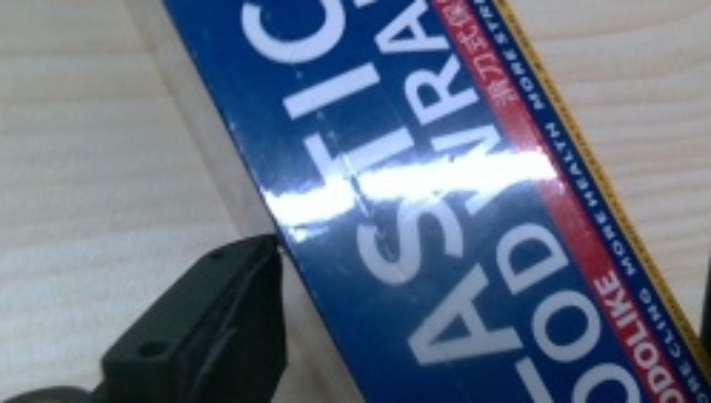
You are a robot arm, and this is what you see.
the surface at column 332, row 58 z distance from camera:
89mm
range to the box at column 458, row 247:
84mm
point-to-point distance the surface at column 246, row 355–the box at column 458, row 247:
31mm
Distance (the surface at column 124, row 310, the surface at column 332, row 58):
70mm
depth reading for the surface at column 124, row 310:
127mm
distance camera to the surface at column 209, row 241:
134mm
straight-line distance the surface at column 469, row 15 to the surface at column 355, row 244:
39mm
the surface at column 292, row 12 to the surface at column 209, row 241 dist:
59mm
